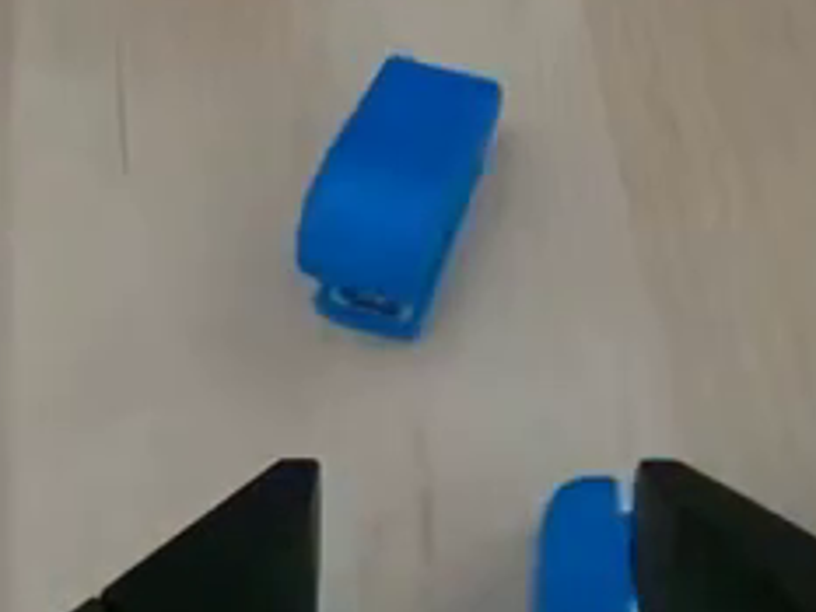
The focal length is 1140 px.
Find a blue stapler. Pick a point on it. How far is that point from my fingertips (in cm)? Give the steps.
Where the fingertips would meet: at (472, 511), depth: about 11.0 cm
Blue stapler: at (393, 190), depth: about 14.7 cm
Forward = object depth - fingertip depth = 14.7 - 11.0 = 3.7 cm
Right of the fingertips: about -0.7 cm
Down from the fingertips: about -3.5 cm
Distance = sqrt(forward^2 + right^2 + down^2) = sqrt(3.7^2 + (-0.7)^2 + (-3.5)^2) = 5.1 cm
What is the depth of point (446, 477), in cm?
15.6
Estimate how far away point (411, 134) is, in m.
0.154
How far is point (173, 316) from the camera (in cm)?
16.8
